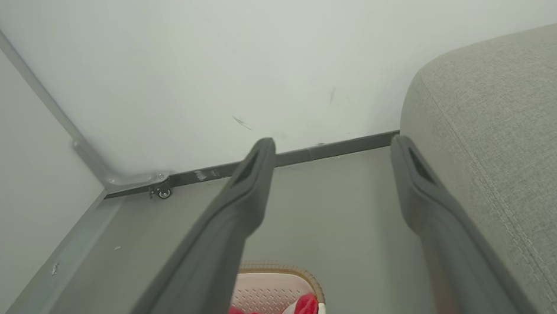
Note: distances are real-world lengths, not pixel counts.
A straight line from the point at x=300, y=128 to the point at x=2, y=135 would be 726 mm long.
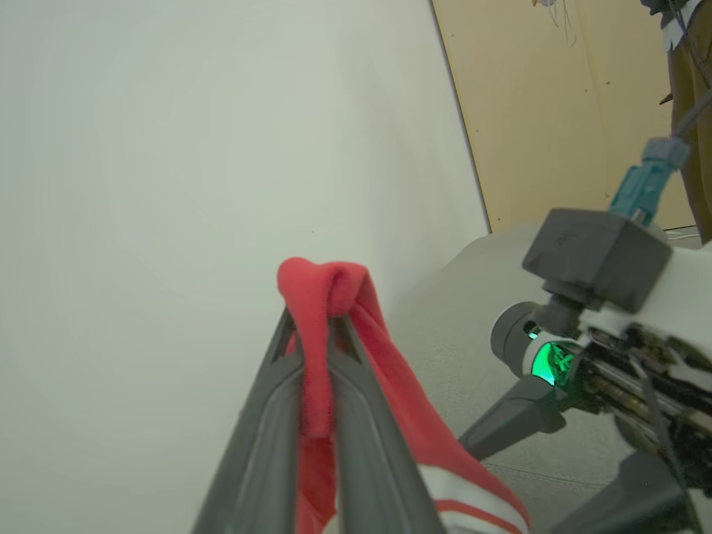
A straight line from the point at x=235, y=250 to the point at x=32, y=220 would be 389 mm long.
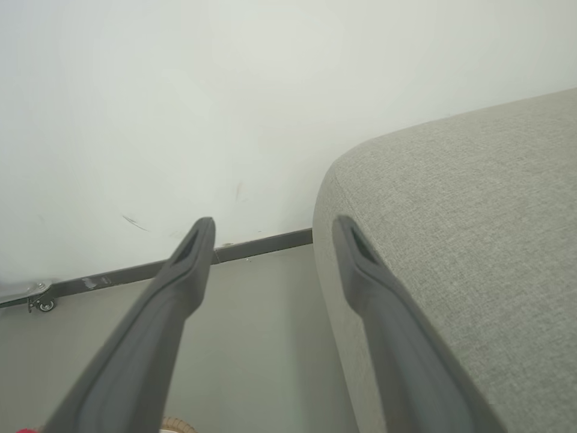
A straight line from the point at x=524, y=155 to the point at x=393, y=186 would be 101 mm long.
